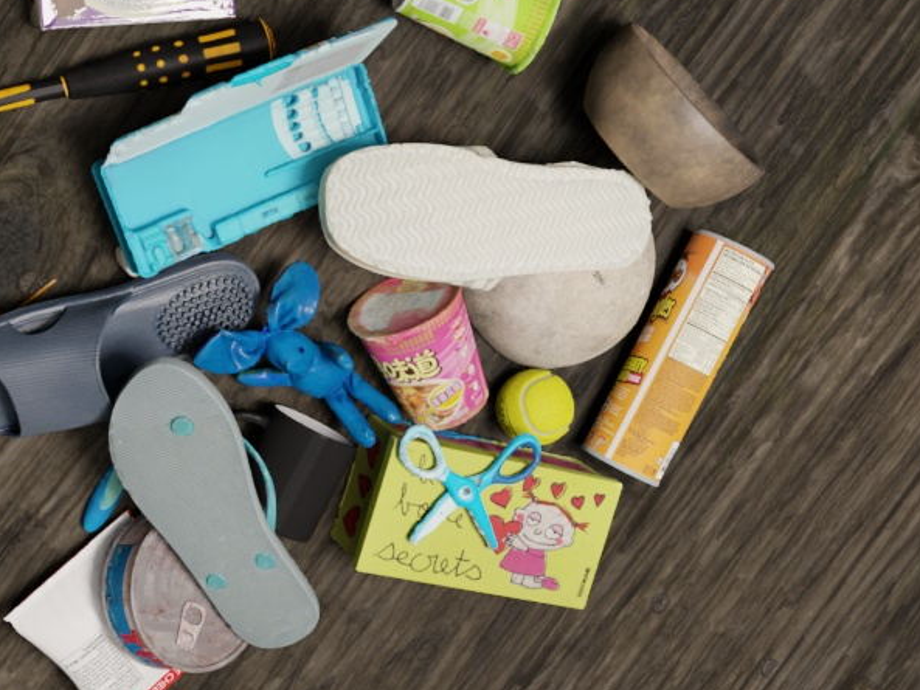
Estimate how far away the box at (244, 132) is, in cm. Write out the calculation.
Edges: (93, 165), (390, 32)
Physical size parallel to the image plane ≈ 24.2 cm
Size in pixels = √((390 − 93)² + (165 − 32)²) = 325 px
Focal length ≈ 1420 px
Depth = focal length × physical size / size in pixels = 1420 × 24.2 / 325 = 105.7 cm
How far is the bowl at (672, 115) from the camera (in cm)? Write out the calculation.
Edges: (600, 51), (729, 199)
Physical size parallel to the image plane ≈ 15.7 cm
Size in pixels = √((729 − 600)² + (199 − 51)²) = 196 px
Depth = focal length × physical size / size in pixels = 1420 × 15.7 / 196 = 113.7 cm
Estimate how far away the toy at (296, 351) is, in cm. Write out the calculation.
Edges: (274, 282), (405, 420)
Physical size parallel to the image plane ≈ 15.0 cm
Size in pixels = √((405 − 274)² + (420 − 282)²) = 190 px
Depth = focal length × physical size / size in pixels = 1420 × 15.0 / 190 = 112.1 cm
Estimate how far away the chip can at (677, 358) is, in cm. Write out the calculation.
Edges: (735, 243), (617, 470)
Physical size parallel to the image plane ≈ 22.3 cm
Size in pixels = √((735 − 617)² + (470 − 243)²) = 256 px
Depth = focal length × physical size / size in pixels = 1420 × 22.3 / 256 = 123.7 cm
